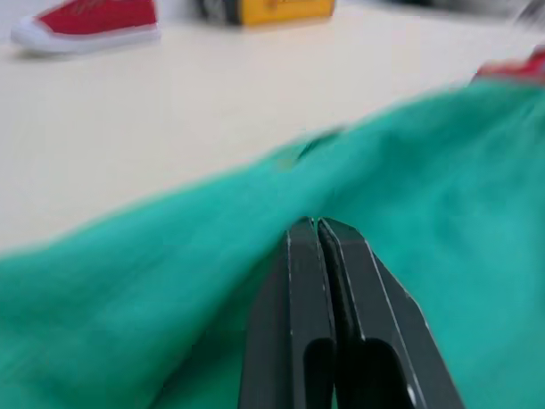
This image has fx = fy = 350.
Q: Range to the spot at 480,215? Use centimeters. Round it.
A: 13 cm.
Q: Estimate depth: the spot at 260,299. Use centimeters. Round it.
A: 6 cm.
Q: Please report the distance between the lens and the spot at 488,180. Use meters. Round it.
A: 0.15 m.
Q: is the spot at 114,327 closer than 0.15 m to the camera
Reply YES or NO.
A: YES.
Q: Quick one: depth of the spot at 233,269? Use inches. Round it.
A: 3 in.
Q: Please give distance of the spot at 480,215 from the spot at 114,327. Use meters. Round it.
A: 0.13 m.
